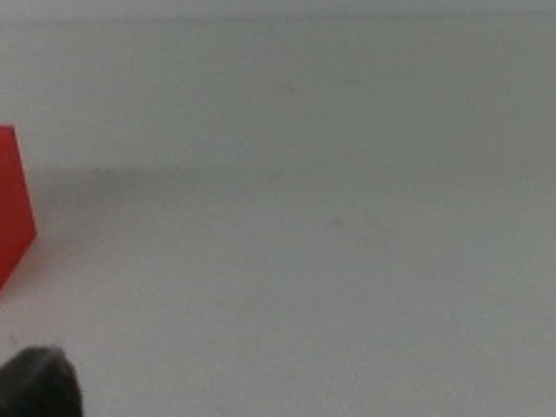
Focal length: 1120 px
[request] Based on this photo, what's the distance between pixel [532, 182] and pixel [167, 398]? Answer in centimeters. Roughly is fine. Don't use digits.
[reply] nineteen centimetres
[request] Based on this photo, what's the distance between pixel [45, 167] and pixel [348, 16]? Answer in centimeters. Roughly is fine. Don't use digits.
[reply] twenty-one centimetres
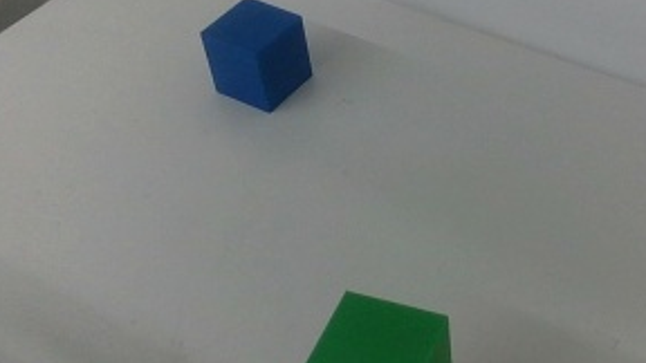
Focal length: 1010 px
[request] Based on this photo, what's the distance between pixel [366, 319] and pixel [375, 169]? Answer in centimeters. Roughly is fine. Don't use digits.
[reply] twenty-four centimetres
[request] Based on this photo, what's the distance between pixel [250, 312] and pixel [90, 164]? Answer in centimeters. Roughly is fine. Don't use digits.
[reply] nineteen centimetres
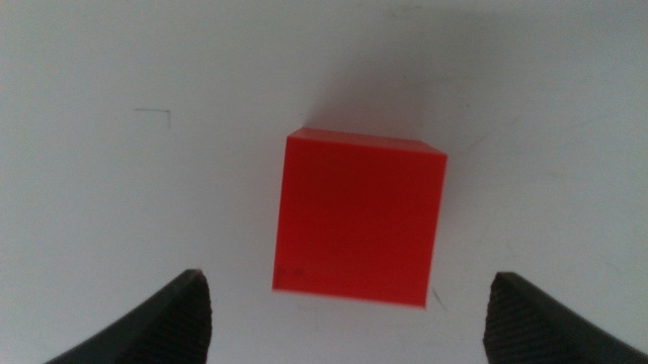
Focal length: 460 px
[request] Based on this photo, what's the distance between pixel [466, 289] and pixel [569, 46]? Answer in centimeters. Roughly is fine. Don't use digits.
[reply] ten centimetres
[request] Based on this photo, what's the distance between pixel [281, 120] and pixel [112, 62]? Answer in centimeters. Roughly is fine. Don't use digits.
[reply] seven centimetres
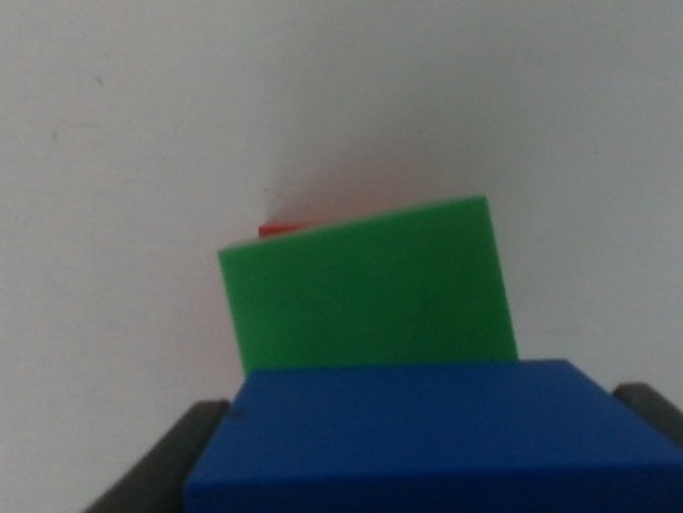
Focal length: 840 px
[request] Based on this photo, what's the distance between pixel [49, 300] and pixel [254, 8]? Answer in centimeters. Roughly is fine. Don't use digits.
[reply] ten centimetres
[request] Based on this photo, what's the distance between pixel [269, 197] and pixel [104, 287]? Answer in centimeters. Roughly is fine. Don't use digits.
[reply] five centimetres
